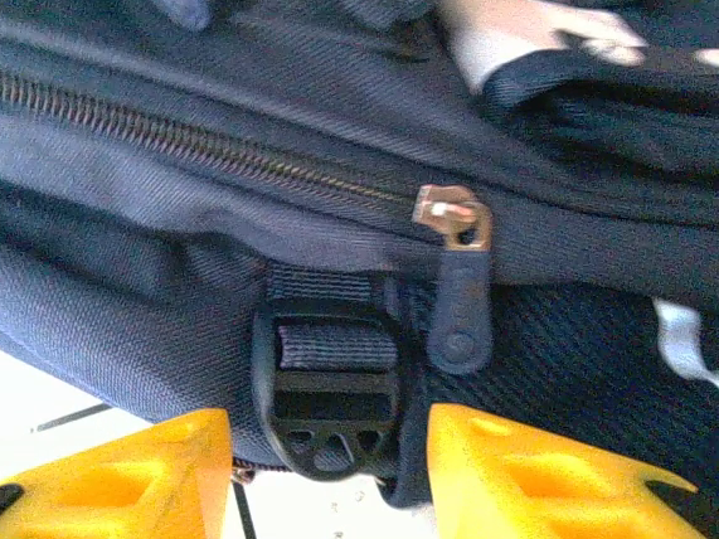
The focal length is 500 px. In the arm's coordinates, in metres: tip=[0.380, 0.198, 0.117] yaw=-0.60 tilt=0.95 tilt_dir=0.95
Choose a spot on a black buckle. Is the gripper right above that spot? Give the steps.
Black buckle: pixel (326, 382)
Where the gripper would land: (325, 442)
Error right in the image ~ 0.001 m
Error up in the image ~ 0.011 m
Image right, in the arm's axes = (cos(yaw), sin(yaw)) = (cos(-0.60), sin(-0.60)) = (0.825, -0.565)
Image up, in the arm's axes = (-sin(yaw), cos(yaw)) = (0.565, 0.825)
Move = error right * image right + error up * image up = 0.001 * (0.825, -0.565) + 0.011 * (0.565, 0.825) = (0.007, 0.009) m
New position = tip + move = (0.380, 0.198) + (0.007, 0.009) = (0.387, 0.207) m
Distance to move = sqrt(0.007**2 + 0.009**2) = 0.011 m
Lined up (within 0.02 m)? 0.011 < 0.02, so yes
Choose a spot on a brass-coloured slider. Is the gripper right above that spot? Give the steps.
Brass-coloured slider: pixel (458, 222)
Where the gripper would land: (325, 442)
Error right in the image ~ 0.029 m
Error up in the image ~ 0.041 m
Image right, in the arm's axes = (cos(yaw), sin(yaw)) = (cos(-0.60), sin(-0.60)) = (0.825, -0.565)
Image up, in the arm's axes = (-sin(yaw), cos(yaw)) = (0.565, 0.825)
Move = error right * image right + error up * image up = 0.029 * (0.825, -0.565) + 0.041 * (0.565, 0.825) = (0.047, 0.017) m
New position = tip + move = (0.380, 0.198) + (0.047, 0.017) = (0.427, 0.215) m
Distance to move = sqrt(0.047**2 + 0.017**2) = 0.050 m
Lined up (within 0.02 m)? 0.050 >= 0.02, so no
